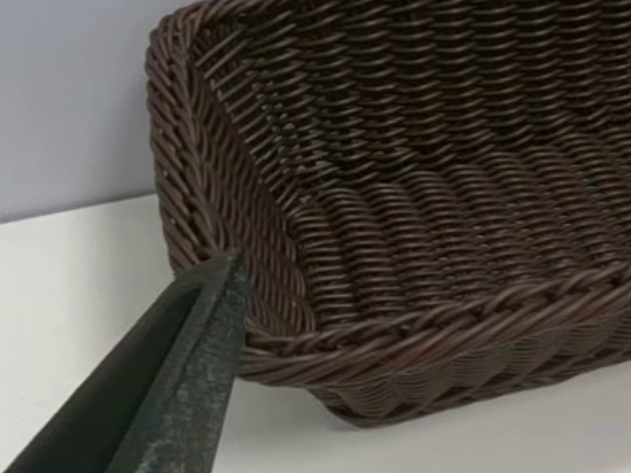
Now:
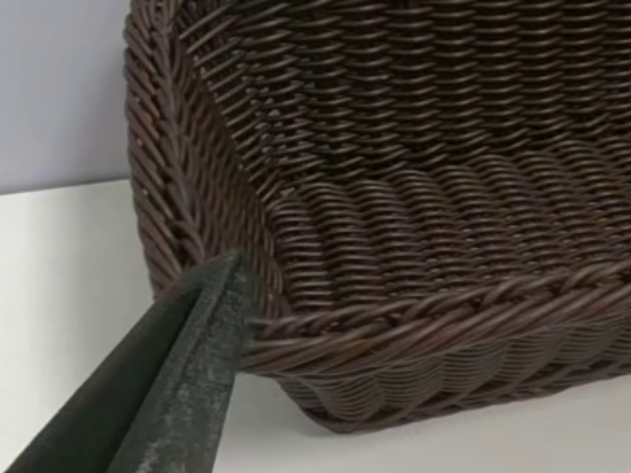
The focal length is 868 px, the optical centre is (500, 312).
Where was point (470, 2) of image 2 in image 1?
[469, 10]
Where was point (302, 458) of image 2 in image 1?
[326, 452]
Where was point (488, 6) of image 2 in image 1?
[486, 13]
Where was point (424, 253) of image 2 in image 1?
[435, 253]
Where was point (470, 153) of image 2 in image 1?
[478, 151]
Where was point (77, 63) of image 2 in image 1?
[102, 91]
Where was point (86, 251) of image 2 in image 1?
[123, 265]
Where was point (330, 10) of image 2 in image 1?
[336, 27]
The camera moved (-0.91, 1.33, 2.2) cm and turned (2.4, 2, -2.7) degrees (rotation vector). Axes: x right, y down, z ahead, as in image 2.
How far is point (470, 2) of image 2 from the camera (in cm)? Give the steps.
Match in image 1: (469, 10)
Lens distortion: small
Corrected for the turn = (469, 10) rotated by (-2.4, -2, 2.7) degrees = (452, 48)
Shift in y = 48 - 2 = 46 px
Pixels from centre = 48 - 312 = -264 px
Depth = (focal length * move down - pixels from centre * move ahead) / shift = (868 * 1.33 - (-264) * 2.2) / 46 = (1154.44 - (-580.8)) / 46 = 1735.24 / 46 = 37.7 cm
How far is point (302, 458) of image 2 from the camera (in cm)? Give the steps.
Match in image 1: (326, 452)
Lens distortion: small
Corrected for the turn = (326, 452) rotated by (-2.4, -2, 2.7) degrees = (285, 482)
Shift in y = 482 - 458 = 24 px
Pixels from centre = 482 - 312 = 170 px
Depth = (focal length * move down - pixels from centre * move ahead) / shift = (868 * 1.33 - 170 * 2.2) / 24 = (1154.44 - 374) / 24 = 780.44 / 24 = 32.5 cm
